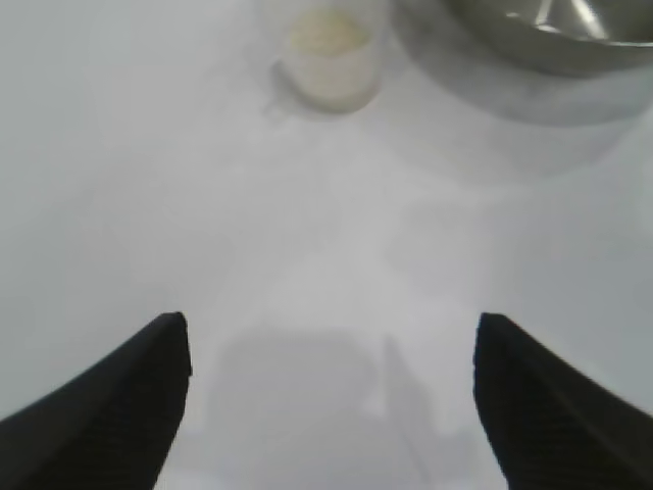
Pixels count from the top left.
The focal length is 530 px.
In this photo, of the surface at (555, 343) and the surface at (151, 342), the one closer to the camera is the surface at (151, 342).
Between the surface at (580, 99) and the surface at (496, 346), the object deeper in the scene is the surface at (580, 99).
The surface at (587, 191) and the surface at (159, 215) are 25 cm apart.
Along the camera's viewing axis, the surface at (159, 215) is 32 cm out.
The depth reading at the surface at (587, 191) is 31 cm.
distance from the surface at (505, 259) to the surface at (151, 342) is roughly 24 cm
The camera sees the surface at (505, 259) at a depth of 30 cm.
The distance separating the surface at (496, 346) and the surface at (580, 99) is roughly 26 cm.
